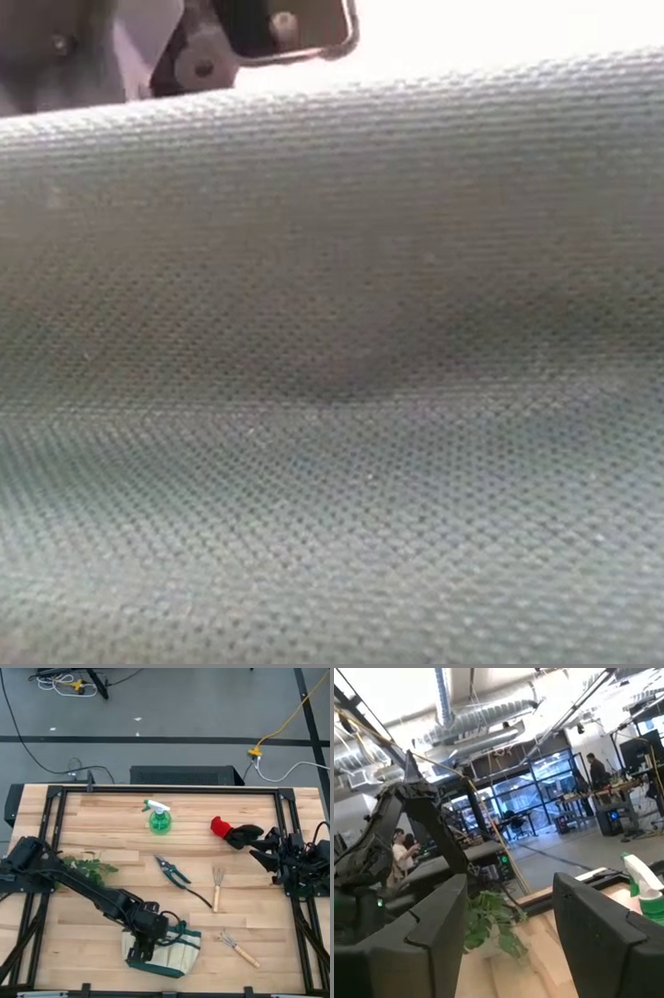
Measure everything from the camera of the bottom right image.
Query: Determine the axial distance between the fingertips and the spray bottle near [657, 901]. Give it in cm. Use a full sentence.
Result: Counting only the direction the gripper points, the spray bottle near [657, 901] is ahead of the jaw tips by 22.6 centimetres.
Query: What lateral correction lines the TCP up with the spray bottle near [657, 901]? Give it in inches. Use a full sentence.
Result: Measured left/right from the fingertips, the spray bottle near [657, 901] sits 8.1 inches right.
